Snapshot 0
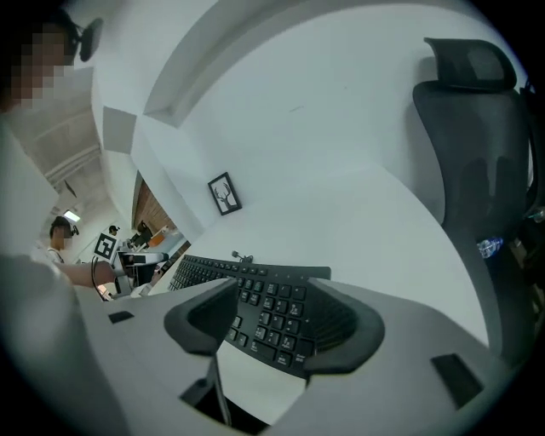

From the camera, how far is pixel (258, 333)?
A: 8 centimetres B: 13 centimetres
B
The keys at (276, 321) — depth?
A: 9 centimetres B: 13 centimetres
B
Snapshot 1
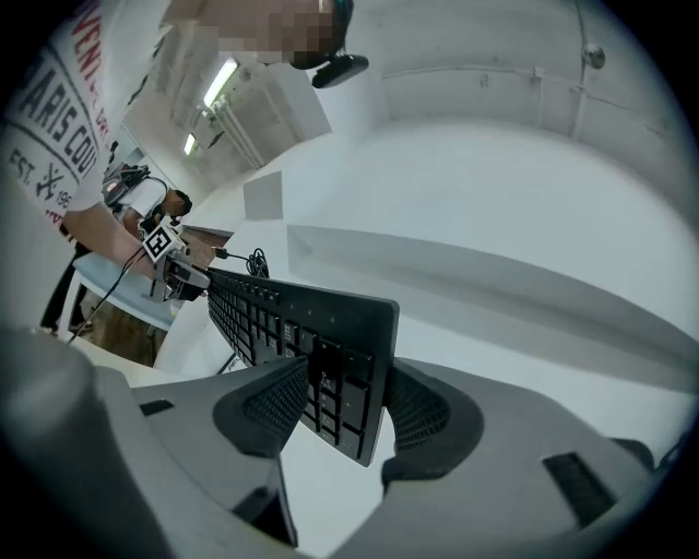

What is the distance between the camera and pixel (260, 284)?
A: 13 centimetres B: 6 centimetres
A
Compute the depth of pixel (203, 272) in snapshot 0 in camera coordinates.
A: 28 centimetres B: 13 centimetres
A
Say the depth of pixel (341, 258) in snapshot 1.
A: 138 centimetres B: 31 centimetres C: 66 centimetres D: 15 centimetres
C
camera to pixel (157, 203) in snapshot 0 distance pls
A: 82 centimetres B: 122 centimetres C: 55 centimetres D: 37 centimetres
B
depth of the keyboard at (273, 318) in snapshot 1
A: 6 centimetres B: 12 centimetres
B
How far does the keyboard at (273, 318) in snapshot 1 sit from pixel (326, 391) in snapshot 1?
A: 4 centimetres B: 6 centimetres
B
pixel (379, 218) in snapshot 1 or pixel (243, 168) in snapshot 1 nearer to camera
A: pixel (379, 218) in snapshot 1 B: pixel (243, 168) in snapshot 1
A
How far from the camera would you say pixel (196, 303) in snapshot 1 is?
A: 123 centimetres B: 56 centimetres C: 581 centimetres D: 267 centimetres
B
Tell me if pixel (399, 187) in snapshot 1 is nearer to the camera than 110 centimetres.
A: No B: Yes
B
